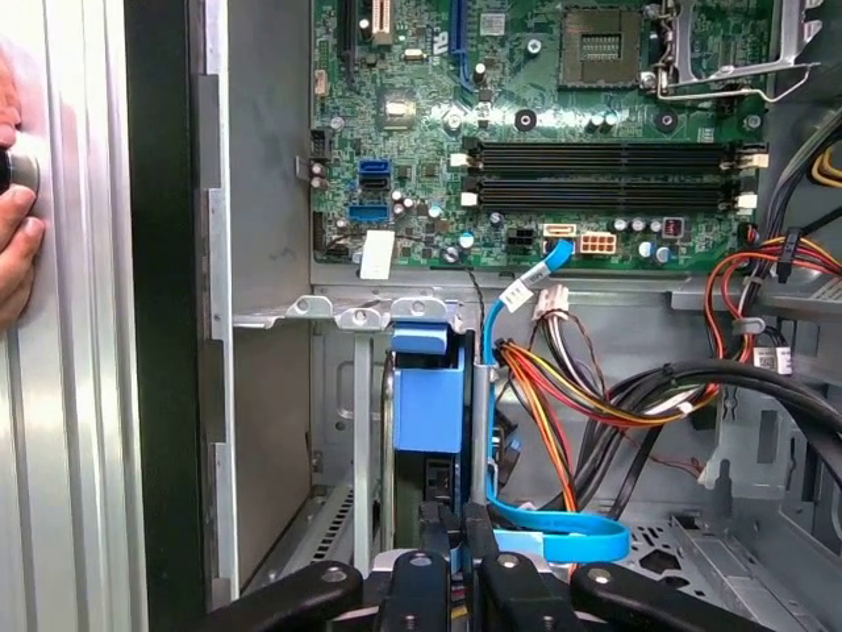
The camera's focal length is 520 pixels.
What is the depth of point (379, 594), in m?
0.105
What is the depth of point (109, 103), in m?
0.327
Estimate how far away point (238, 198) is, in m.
0.216
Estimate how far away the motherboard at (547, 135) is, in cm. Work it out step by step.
Real size ≈ 24.6 cm
Opposite edges: (311, 135), (762, 135)
Size in the image = 762 − 311 = 451 px
Distance from the camera = focal length × real size / size in the image = 520 × 24.6 / 451 = 28.4 cm
